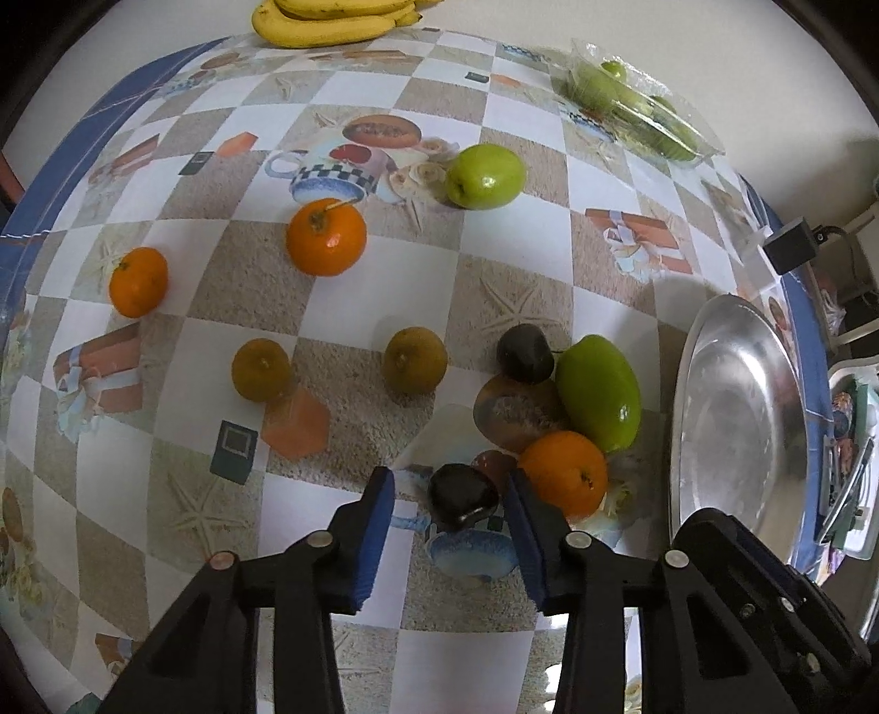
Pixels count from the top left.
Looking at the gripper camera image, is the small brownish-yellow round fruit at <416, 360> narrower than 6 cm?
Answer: yes
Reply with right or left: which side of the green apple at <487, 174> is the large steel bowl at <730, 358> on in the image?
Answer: right
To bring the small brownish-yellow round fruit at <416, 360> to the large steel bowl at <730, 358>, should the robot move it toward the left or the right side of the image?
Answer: right
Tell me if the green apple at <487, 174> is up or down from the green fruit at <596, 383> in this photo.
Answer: up
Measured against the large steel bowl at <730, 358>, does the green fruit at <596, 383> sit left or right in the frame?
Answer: left
